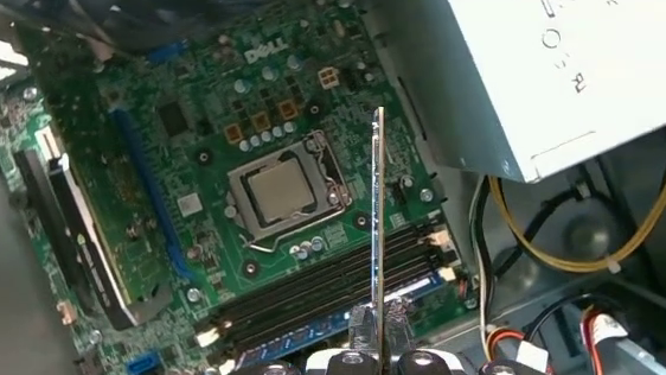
Query: Let's figure out how wide the CPU socket is. In cm, please.
Result: 6.7 cm.
Query: Could you work out the distance between the motherboard at (189,179) and the CPU socket at (292,189)? In cm, please.
Result: 6.6 cm.
Query: How far from the camera would you say the motherboard is? In cm, please.
Result: 29.4 cm.
